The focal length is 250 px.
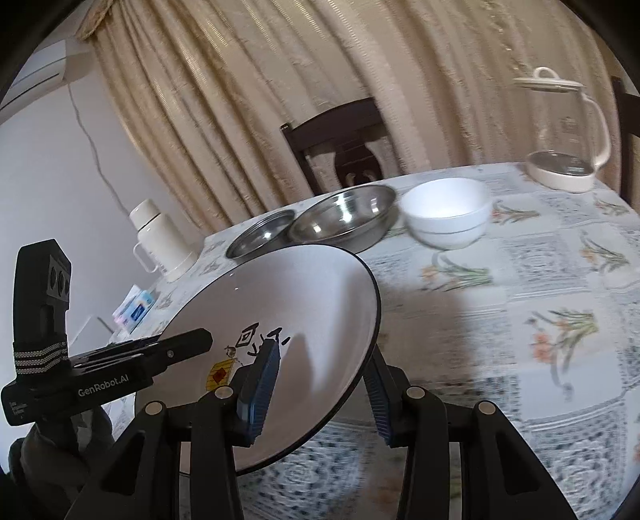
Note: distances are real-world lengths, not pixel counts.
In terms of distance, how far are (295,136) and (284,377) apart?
826 mm

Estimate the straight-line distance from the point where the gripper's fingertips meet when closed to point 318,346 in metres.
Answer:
0.01

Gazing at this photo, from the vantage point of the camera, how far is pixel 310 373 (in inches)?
5.07

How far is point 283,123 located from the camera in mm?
734

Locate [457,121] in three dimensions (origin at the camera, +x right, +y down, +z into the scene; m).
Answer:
(0.375, -0.443, 0.498)

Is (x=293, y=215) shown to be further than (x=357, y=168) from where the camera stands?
No

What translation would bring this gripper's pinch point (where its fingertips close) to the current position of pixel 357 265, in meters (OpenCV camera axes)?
(0.019, -0.045, 0.011)

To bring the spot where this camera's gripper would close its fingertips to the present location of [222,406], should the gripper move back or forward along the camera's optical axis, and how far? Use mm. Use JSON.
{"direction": "back", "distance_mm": 62}

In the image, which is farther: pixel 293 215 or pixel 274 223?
pixel 274 223

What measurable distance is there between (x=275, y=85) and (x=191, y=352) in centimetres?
87.9

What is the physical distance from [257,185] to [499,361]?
0.92m

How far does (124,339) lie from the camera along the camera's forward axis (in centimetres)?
48.8

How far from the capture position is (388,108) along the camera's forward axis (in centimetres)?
50.1

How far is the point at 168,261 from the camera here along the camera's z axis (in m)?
0.60

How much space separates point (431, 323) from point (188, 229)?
4.468 feet

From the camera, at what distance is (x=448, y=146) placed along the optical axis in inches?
20.20

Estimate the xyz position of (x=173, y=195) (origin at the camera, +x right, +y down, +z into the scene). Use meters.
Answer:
(-0.791, -0.459, 1.082)

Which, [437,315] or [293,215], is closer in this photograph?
[437,315]

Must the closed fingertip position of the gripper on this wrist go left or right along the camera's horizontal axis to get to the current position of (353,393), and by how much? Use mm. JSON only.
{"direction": "right", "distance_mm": 25}

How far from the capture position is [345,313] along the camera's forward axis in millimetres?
134

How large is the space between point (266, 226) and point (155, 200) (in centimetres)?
105.5

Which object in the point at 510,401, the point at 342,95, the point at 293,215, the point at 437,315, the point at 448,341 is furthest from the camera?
the point at 342,95

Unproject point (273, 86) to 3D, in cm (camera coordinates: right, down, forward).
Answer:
(-16.6, -67.9, 64.6)

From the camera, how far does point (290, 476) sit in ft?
0.46

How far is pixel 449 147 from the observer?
1.691 ft

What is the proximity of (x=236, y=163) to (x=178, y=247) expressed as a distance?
43.5 cm

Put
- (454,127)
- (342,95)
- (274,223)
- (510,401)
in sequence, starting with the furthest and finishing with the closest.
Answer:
(342,95) > (454,127) > (274,223) > (510,401)
